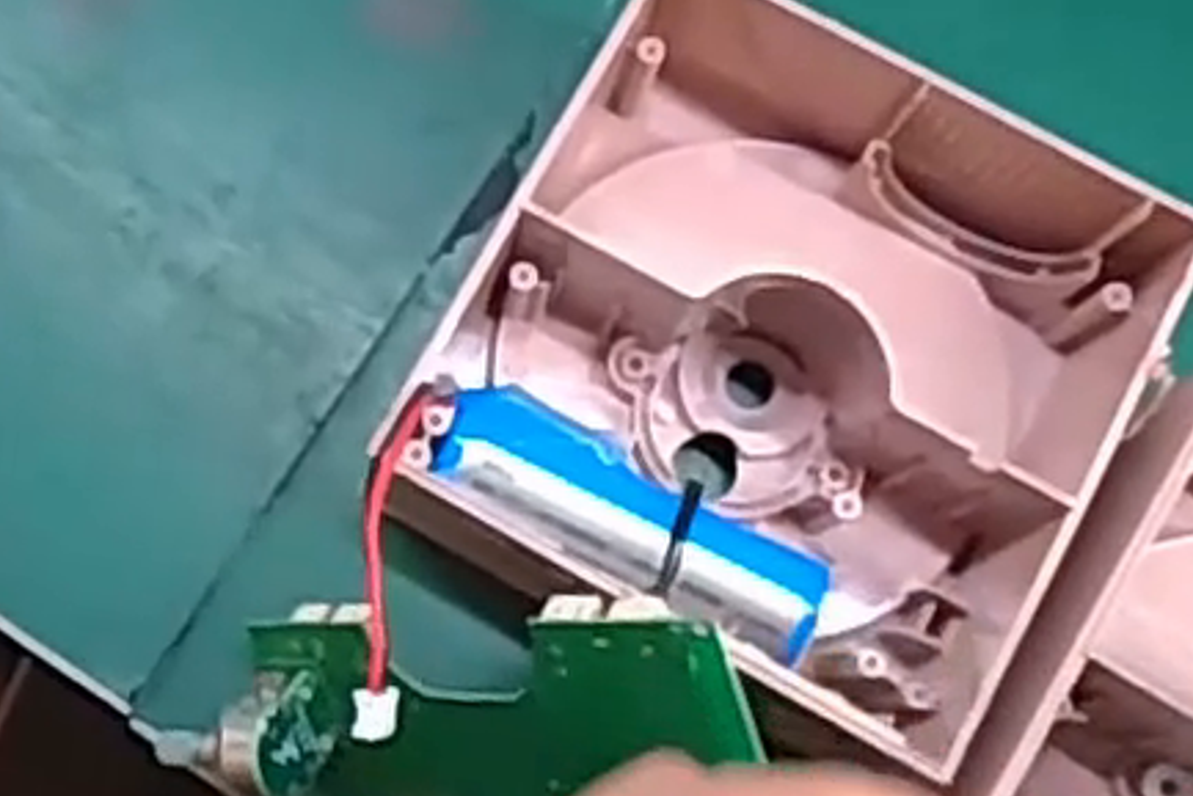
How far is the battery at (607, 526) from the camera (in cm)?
30.3
